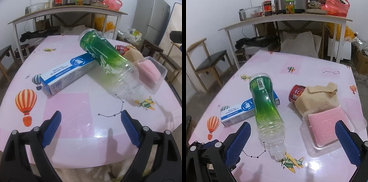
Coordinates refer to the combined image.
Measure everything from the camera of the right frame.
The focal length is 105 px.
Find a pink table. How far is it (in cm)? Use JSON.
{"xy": [310, 69], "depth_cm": 48.2}
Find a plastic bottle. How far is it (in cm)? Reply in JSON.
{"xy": [266, 110], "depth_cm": 23.9}
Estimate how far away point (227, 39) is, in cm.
87.6
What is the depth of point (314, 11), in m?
0.527
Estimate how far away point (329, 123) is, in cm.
23.9
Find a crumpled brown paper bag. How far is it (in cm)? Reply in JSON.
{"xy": [319, 97], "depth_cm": 27.3}
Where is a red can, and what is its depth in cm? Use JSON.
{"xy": [296, 92], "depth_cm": 29.6}
